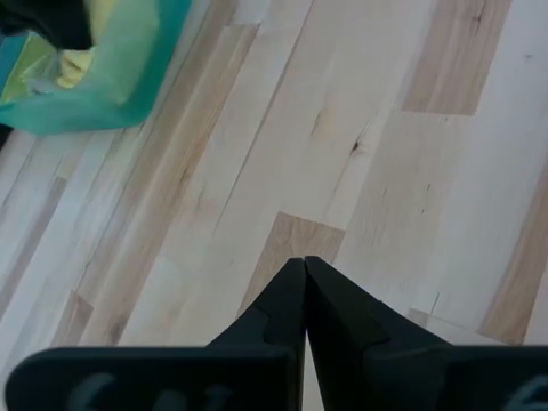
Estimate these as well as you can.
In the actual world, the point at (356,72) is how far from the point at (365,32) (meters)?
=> Approx. 0.031m.
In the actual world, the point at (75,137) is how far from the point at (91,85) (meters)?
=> Approx. 0.123m.
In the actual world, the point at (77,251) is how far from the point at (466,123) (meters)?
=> Approx. 0.314m.
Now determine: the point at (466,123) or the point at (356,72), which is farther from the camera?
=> The point at (356,72).
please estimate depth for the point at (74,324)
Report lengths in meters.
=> Approx. 0.288m.
